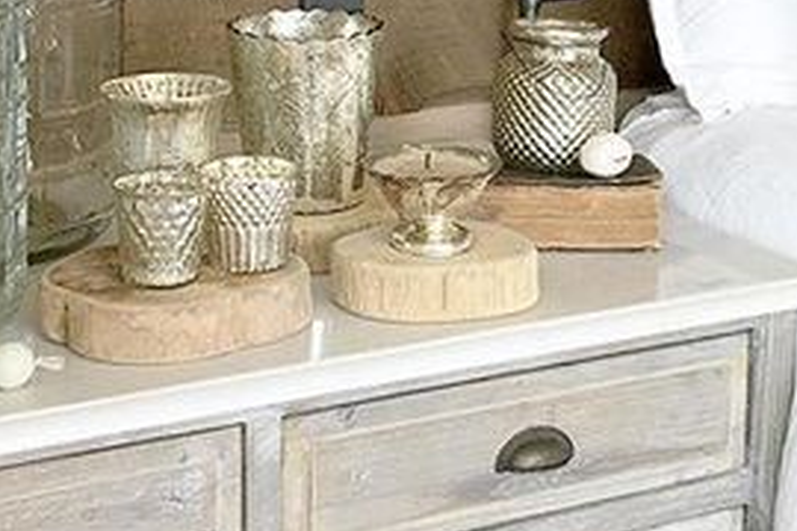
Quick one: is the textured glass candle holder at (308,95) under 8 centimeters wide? no
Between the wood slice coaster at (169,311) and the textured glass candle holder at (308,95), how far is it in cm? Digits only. 32
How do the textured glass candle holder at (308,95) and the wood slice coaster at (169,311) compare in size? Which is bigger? wood slice coaster
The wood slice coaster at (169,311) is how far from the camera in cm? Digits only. 235
